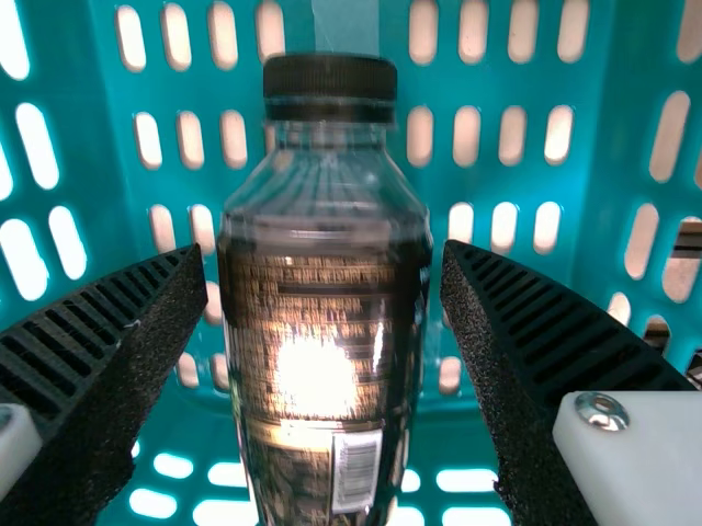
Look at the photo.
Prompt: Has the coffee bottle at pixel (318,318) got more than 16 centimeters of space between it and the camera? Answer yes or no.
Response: No

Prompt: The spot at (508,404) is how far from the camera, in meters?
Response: 0.086 meters

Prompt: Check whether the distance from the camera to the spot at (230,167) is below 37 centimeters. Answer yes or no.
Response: Yes

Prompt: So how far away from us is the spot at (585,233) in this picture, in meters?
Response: 0.177 meters

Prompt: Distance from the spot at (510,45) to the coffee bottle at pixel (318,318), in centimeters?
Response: 12.3 centimeters

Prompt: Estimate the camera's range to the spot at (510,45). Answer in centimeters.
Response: 15.6 centimeters

